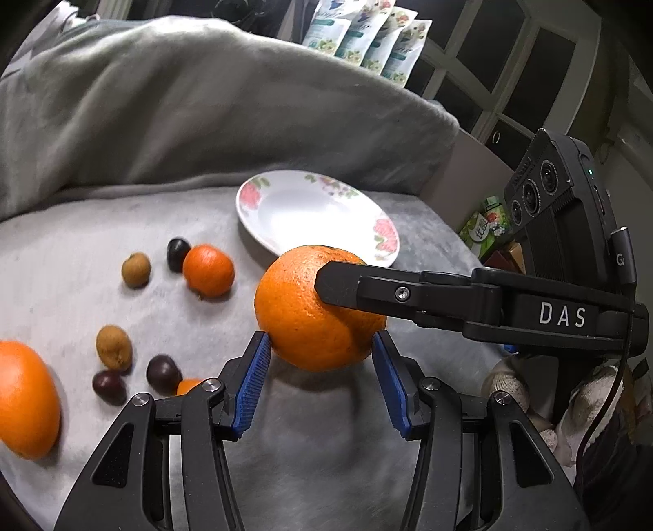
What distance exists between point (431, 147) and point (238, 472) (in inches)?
20.34

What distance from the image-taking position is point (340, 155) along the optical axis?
1.127 ft

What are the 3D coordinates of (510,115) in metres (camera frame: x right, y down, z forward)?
(1.431, -1.183, 1.212)

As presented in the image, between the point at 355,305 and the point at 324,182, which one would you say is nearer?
the point at 355,305

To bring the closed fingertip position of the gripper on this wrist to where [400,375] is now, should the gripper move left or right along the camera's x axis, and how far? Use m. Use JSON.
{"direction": "right", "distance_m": 0.028}

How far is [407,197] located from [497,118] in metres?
1.796

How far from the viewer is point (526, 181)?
0.353 feet

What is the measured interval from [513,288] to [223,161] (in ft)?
1.023

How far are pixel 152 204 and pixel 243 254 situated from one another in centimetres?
12.8

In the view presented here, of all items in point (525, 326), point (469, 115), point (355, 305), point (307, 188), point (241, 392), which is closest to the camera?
point (525, 326)

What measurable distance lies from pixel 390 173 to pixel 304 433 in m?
0.412

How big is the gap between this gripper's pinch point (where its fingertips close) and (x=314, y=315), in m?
0.026

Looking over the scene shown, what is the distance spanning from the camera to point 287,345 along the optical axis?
11.5cm

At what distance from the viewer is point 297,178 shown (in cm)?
30.2

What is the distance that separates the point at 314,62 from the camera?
8.61 inches

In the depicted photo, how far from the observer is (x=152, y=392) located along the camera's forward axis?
0.379 feet

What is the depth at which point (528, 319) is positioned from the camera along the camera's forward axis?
5.1cm

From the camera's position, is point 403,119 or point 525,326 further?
point 403,119

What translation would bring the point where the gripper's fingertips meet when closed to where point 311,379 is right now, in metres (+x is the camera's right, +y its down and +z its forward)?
(-0.007, 0.038, 0.028)

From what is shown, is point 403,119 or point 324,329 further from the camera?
point 403,119

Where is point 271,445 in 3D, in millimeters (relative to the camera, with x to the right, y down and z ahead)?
(-29, 101, 119)

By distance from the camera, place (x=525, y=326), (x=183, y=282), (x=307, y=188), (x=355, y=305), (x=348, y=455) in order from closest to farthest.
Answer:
(x=525, y=326), (x=355, y=305), (x=348, y=455), (x=183, y=282), (x=307, y=188)

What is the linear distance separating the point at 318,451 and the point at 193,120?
316 mm

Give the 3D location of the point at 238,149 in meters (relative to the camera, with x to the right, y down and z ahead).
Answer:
(-0.101, -0.148, 0.267)

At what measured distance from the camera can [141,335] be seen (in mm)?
137

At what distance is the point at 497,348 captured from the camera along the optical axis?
0.237m

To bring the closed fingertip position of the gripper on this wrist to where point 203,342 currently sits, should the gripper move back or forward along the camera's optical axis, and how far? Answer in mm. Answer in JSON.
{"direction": "forward", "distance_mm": 22}
